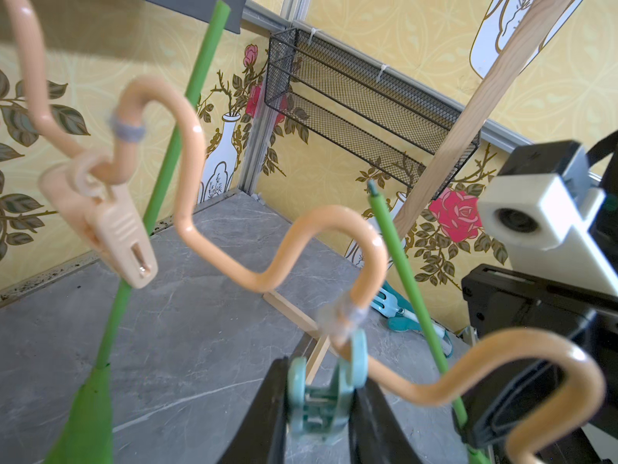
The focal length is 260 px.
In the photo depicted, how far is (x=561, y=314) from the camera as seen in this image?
138 mm

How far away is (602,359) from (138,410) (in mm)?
422

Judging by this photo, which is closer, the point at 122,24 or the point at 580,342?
the point at 580,342

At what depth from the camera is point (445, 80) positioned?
522mm

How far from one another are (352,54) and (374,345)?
1.857 feet

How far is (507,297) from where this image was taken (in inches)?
6.50

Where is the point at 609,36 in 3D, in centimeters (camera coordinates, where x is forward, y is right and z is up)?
(41.1, 50.2, 30.4)

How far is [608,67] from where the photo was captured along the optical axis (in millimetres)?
424

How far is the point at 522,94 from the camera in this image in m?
0.482

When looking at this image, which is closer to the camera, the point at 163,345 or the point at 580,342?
the point at 580,342

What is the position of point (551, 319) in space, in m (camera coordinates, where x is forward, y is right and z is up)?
(0.140, 0.133, -0.045)

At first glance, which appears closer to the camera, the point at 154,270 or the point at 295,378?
the point at 295,378

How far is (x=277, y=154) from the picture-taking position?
736 mm

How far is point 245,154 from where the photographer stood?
0.730 meters

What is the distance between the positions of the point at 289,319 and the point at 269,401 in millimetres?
431

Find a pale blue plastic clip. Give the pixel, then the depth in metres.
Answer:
(344, 375), 0.079 metres

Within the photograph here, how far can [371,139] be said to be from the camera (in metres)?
0.612

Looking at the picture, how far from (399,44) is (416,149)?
0.675 ft
